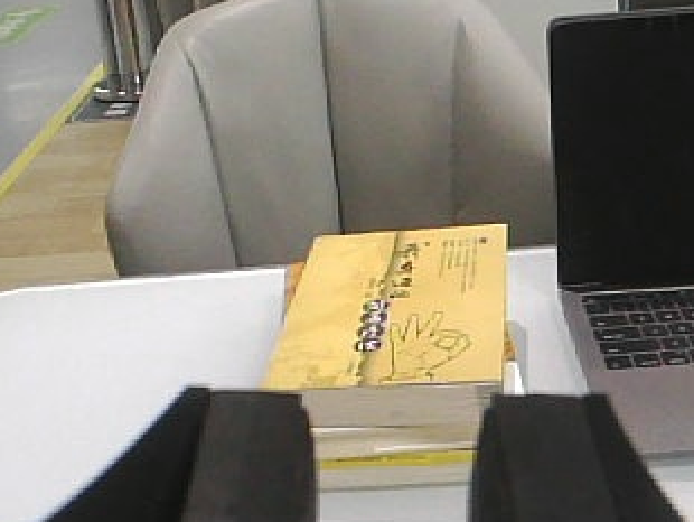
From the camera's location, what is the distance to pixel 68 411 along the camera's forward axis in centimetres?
76.2

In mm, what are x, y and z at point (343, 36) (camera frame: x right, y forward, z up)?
(-4, 1164, 239)

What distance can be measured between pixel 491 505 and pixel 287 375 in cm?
56.3

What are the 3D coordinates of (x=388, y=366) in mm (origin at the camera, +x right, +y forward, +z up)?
(25, 652, -62)

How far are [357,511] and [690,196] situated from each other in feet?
1.173

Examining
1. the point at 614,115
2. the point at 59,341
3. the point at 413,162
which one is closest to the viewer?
the point at 614,115

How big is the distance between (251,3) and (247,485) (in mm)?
1108

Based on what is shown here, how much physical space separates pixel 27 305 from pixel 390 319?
0.354 m

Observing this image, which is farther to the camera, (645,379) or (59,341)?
(59,341)

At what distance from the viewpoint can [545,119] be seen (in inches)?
42.85

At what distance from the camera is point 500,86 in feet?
3.649

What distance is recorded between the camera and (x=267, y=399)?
0.115m

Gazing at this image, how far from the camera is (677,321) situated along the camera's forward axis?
77.2 cm

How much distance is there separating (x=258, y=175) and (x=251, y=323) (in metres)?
0.345

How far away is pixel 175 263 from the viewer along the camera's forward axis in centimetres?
109.9

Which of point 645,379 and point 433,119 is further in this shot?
point 433,119

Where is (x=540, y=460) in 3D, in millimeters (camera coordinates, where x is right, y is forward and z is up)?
(18, 100, -18)

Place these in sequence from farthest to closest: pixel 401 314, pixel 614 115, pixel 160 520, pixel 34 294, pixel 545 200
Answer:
pixel 545 200, pixel 34 294, pixel 614 115, pixel 401 314, pixel 160 520

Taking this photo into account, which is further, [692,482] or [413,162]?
[413,162]

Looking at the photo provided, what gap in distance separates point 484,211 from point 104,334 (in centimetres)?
44.9

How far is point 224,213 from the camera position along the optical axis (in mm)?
1154

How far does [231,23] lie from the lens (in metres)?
1.150

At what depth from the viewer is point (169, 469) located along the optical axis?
9.9 centimetres
